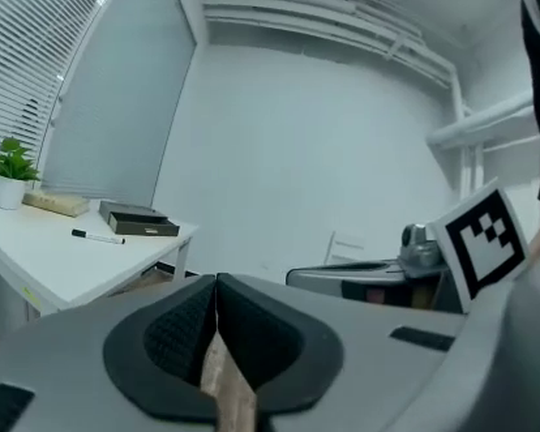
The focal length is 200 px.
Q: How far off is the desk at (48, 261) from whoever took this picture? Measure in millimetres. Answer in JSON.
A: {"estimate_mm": 212}
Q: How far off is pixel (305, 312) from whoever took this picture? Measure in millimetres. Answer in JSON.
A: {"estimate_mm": 78}
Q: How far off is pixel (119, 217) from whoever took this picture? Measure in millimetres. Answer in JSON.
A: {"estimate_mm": 554}
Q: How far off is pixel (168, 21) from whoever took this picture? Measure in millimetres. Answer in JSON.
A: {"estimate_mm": 880}
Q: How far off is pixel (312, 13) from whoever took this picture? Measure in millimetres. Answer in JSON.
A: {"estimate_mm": 1302}
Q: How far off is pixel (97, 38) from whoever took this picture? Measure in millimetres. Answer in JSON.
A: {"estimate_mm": 431}
